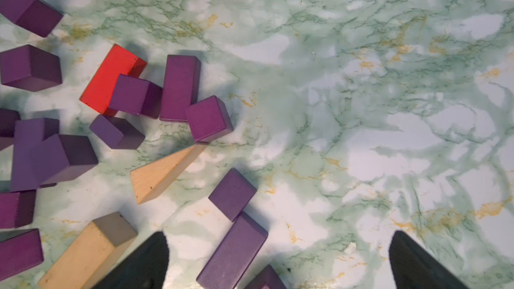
To make more packing room between the gripper and the purple cube @ [21, 7], which direction should the purple cube @ [21, 7] be pushed, as seen from the camera, right or left? Left
To switch this shot from landscape to portrait, suppose you rotate it a quarter turn to the left, counterclockwise. Would the purple brick @ [224, 269] then sit above or below the purple cube @ [21, 7]? Above
